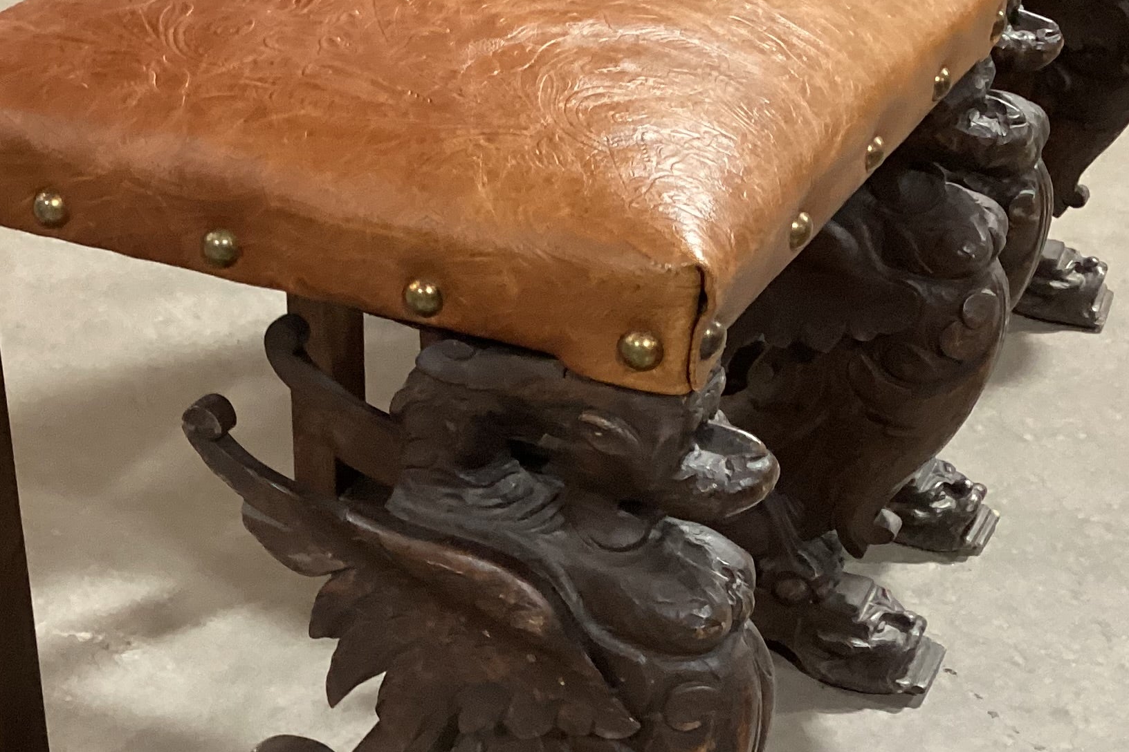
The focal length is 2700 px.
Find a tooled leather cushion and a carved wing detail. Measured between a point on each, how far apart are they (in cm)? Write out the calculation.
Tooled leather cushion: pixel (454, 100), depth ≈ 126.5 cm
Carved wing detail: pixel (418, 608), depth ≈ 133.6 cm
Gap in the image plane ≈ 24.1 cm
Depth gap = 133.6 - 126.5 = 7.1 cm
Distance = sqrt(gap in the image plane^2 + depth gap^2) = sqrt(24.1^2 + 7.1^2) = 25.1 cm
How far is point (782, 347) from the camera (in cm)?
172.6
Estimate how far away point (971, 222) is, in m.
1.623
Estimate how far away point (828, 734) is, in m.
1.746
